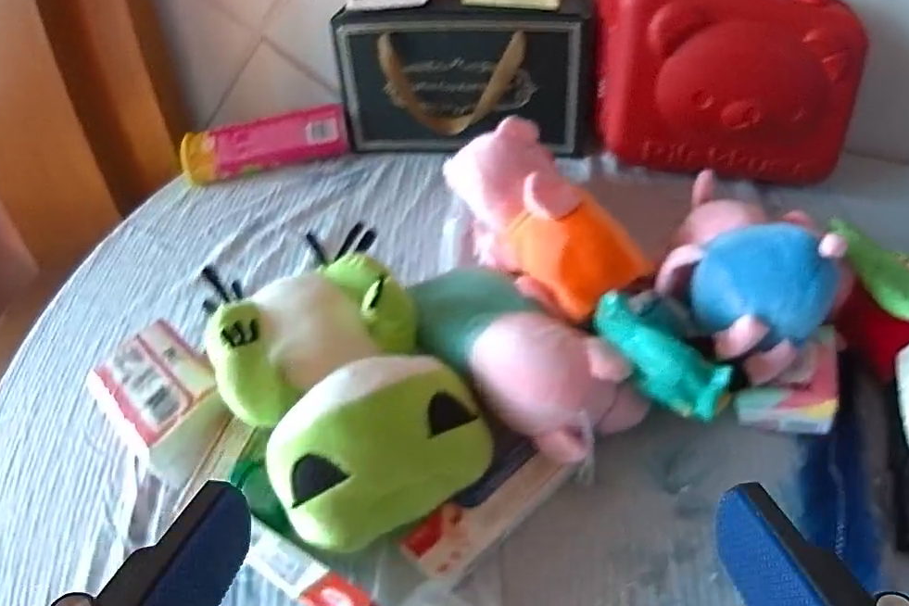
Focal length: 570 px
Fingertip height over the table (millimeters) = 241
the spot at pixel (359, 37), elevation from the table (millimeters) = 159
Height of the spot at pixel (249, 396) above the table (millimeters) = 90
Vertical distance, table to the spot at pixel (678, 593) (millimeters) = 0
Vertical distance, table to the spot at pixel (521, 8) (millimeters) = 182
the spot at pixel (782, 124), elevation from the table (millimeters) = 102
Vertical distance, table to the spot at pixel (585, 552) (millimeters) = 0
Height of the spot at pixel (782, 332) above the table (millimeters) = 100
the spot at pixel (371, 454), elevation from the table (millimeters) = 91
